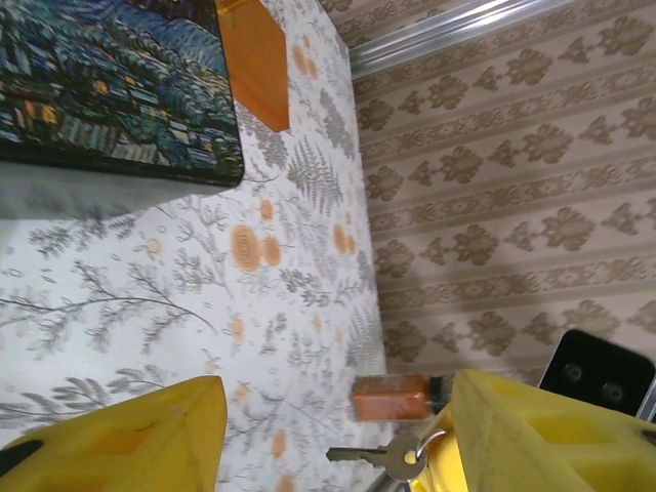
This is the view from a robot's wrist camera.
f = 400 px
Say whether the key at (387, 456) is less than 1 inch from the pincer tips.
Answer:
no
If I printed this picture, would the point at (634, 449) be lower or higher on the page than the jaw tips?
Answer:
lower
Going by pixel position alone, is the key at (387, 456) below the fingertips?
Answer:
yes
